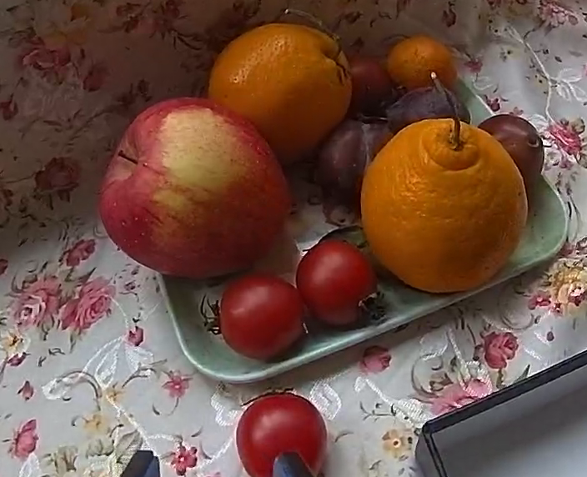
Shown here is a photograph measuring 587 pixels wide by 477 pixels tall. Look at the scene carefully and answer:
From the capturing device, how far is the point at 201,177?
8.87 inches

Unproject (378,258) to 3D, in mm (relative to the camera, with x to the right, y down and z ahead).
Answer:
(35, 8, 253)

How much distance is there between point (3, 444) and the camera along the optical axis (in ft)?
0.801

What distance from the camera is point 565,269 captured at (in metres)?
0.256

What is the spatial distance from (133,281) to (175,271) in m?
0.051

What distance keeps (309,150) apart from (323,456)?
0.138 m

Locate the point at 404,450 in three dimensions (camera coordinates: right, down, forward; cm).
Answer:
(4.4, 7.9, 22.5)

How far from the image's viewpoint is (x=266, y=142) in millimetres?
257

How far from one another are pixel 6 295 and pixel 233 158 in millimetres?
148

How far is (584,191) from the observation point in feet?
0.953

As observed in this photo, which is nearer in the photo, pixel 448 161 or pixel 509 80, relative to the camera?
pixel 448 161

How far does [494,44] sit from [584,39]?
0.206 feet

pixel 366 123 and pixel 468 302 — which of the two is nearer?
pixel 468 302

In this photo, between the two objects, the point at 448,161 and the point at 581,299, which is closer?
the point at 448,161

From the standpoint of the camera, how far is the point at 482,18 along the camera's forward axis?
34.7 centimetres

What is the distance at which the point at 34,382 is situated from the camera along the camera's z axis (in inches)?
10.24

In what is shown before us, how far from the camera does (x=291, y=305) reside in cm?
24.3

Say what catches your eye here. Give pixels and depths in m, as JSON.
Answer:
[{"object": "apple", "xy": [197, 188], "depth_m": 0.225}, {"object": "green plate", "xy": [400, 306], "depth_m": 0.261}]
